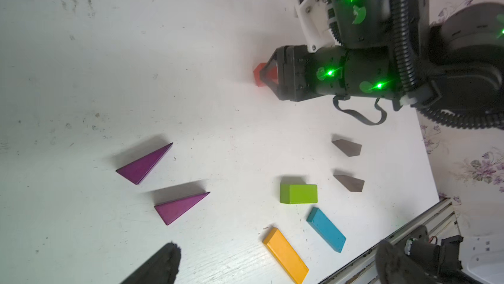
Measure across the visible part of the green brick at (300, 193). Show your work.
Actual span ≈ 6.6 cm
Endpoints: (280, 193), (317, 193)
Span in pixels = 317 - 280 = 37 px
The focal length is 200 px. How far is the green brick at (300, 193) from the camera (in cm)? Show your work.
Distance from the camera = focal length * actual span / span in pixels = 200 * 6.6 / 37 = 35.7 cm
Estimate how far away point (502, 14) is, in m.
0.149
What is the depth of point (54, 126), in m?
0.218
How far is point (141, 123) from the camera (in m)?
0.260
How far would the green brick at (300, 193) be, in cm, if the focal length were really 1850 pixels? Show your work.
Distance from the camera = focal length * actual span / span in pixels = 1850 * 6.6 / 37 = 330.0 cm
